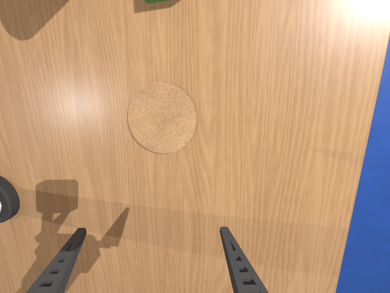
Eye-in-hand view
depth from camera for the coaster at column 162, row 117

28.3 cm

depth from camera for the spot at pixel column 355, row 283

116.1 cm

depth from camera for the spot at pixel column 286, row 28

24.6 cm

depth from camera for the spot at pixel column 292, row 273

32.5 cm

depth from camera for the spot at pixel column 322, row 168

28.1 cm

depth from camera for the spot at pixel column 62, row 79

28.8 cm

